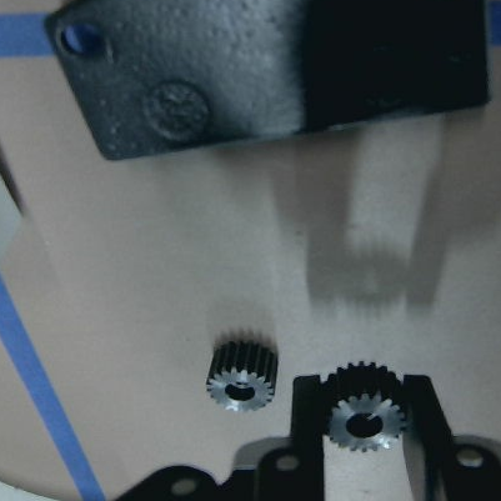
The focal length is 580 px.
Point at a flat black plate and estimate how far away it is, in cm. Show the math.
Pixel: (290, 40)
Edge pixels: (62, 68), (484, 3)
Size in pixels = sqrt((484 - 62)**2 + (68 - 3)**2) = 427 px
Actual size ~ 8.8 cm
Depth = focal length * actual size / size in pixels = 580 * 8.8 / 427 = 12.0 cm
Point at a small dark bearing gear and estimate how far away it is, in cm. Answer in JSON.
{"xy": [364, 421], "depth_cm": 14.9}
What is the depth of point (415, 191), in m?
0.149
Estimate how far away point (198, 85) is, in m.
0.124
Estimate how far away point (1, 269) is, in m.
0.171
